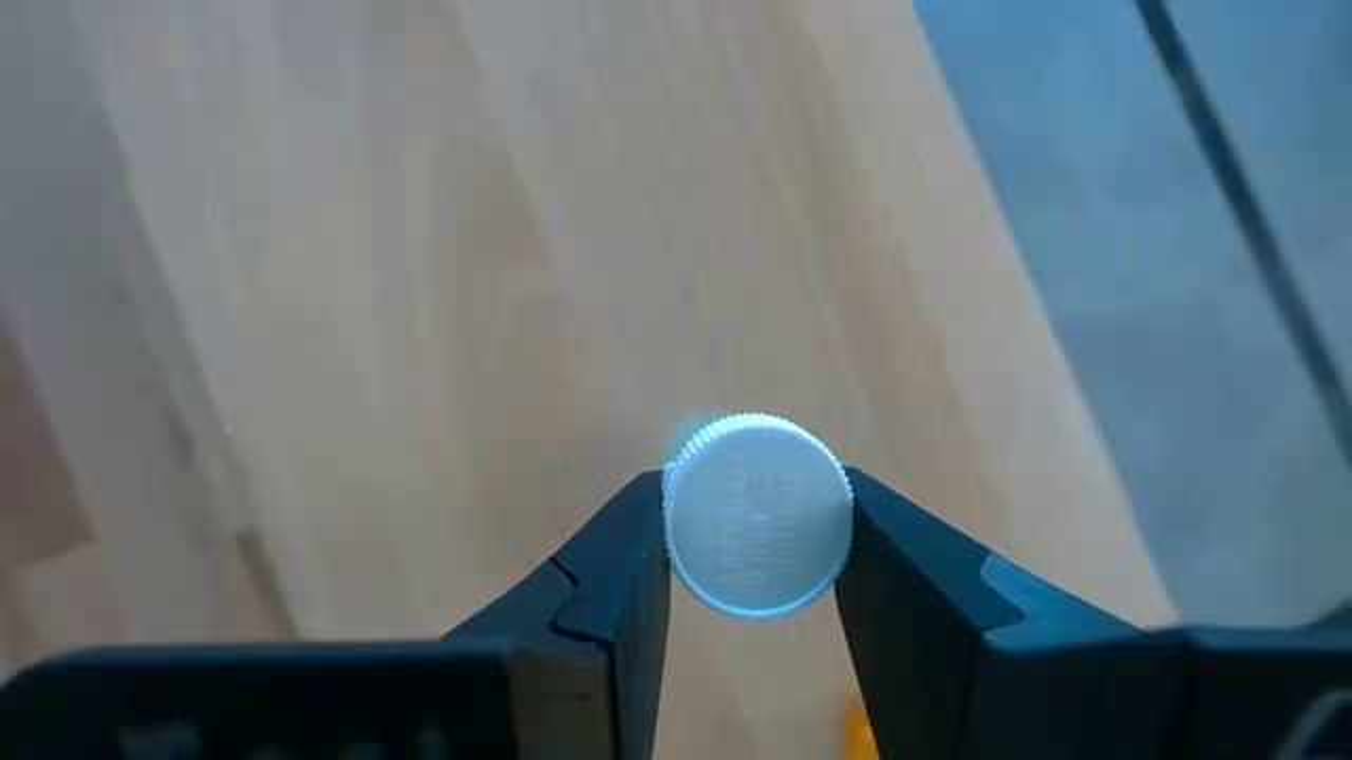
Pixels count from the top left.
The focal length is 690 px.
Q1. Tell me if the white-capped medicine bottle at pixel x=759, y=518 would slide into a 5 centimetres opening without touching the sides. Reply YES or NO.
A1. YES

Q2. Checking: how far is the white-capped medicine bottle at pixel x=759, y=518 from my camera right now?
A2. Close to 92 millimetres.

